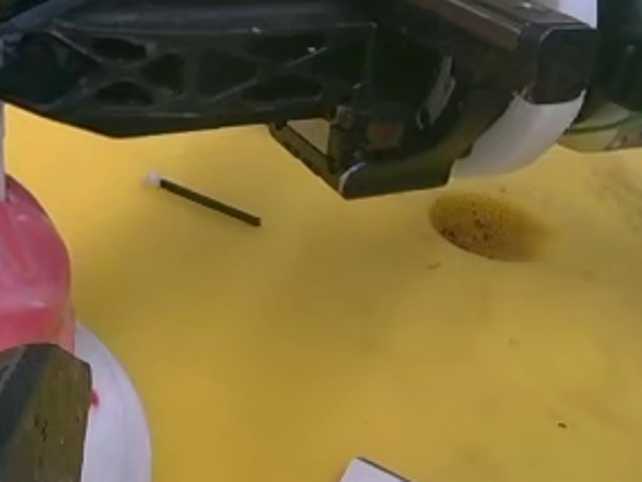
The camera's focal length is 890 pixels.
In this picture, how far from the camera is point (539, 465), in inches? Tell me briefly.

The camera is separated from point (539, 465) by 9.2in.

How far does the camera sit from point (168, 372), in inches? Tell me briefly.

The estimated depth of point (168, 372) from the camera is 9.3in.

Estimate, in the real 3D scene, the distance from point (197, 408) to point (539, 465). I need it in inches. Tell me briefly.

Point (197, 408) and point (539, 465) are 3.6in apart.

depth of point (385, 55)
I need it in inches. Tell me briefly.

The camera sees point (385, 55) at a depth of 6.9in.

